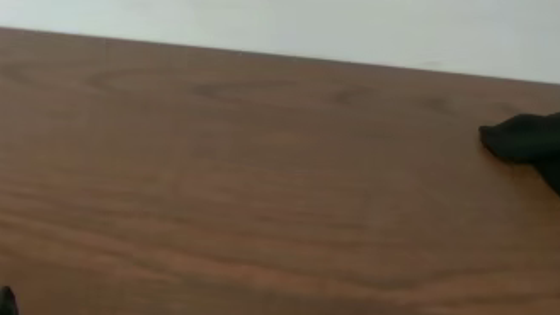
the spot at (443,188) distance from lens: 420 mm
the spot at (211,36) observed depth: 616 mm
measured distance the spot at (342,298) to the spot at (218,2): 383 mm
the spot at (43,0) range from camera: 620 mm
the spot at (223,244) vs the spot at (218,2) closest: the spot at (223,244)
sensor-to-spot at (342,298) distance: 323 mm
